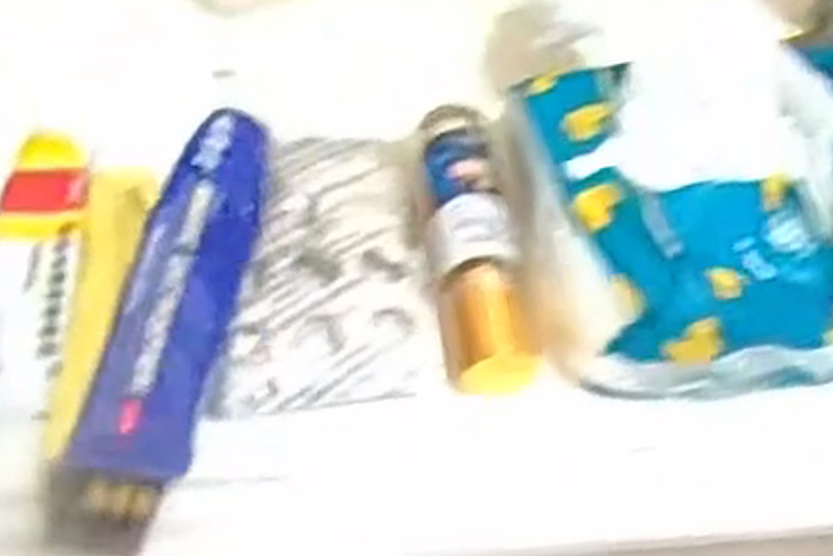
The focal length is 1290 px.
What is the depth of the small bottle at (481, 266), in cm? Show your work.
Edge pixels: (442, 105), (501, 394)
Physical size: about 7.6 cm
Size in pixels = sqrt((501 - 442)^2 + (394 - 105)^2) = 295 px
Depth = focal length * physical size / size in pixels = 1290 * 7.6 / 295 = 33.2 cm
